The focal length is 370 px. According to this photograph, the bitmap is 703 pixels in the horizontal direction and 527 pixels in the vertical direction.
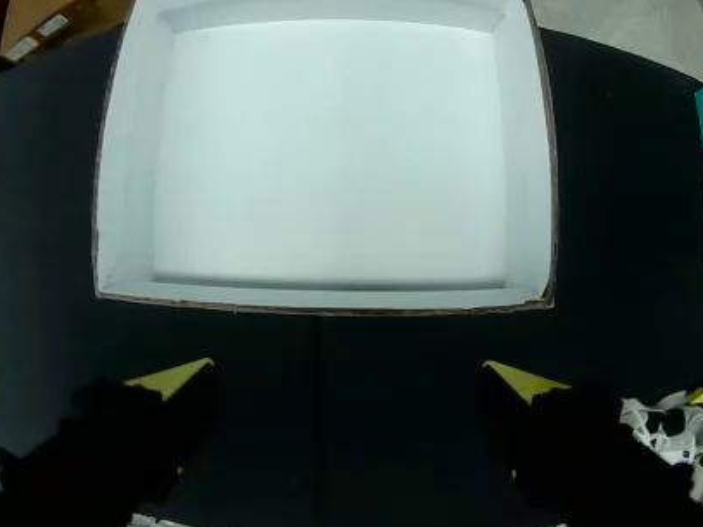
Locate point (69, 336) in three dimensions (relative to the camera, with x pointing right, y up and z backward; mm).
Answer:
(-361, -100, -360)

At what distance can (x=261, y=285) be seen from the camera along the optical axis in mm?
352

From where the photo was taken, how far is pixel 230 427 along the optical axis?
36.9 centimetres

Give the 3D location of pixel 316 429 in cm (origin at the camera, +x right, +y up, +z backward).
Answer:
(-3.7, -18.2, -37.0)

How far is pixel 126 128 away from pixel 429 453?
0.464 metres

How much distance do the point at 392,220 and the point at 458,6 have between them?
235 millimetres

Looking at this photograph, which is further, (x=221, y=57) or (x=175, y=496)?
(x=175, y=496)

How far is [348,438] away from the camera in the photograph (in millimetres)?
371

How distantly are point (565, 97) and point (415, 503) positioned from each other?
52.3 centimetres

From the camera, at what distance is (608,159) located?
346 millimetres

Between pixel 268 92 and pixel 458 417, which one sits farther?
pixel 458 417

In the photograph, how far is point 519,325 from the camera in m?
0.361

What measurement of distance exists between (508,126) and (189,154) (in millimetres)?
329

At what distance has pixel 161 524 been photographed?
15.20 inches

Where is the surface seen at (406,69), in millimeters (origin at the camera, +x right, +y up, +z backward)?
(58, 198, -334)

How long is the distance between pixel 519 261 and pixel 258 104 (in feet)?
0.979

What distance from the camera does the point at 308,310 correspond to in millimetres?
251

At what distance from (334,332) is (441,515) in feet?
0.974

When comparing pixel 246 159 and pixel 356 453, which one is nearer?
pixel 246 159

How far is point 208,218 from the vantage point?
34.5 centimetres

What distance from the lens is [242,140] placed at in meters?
0.339
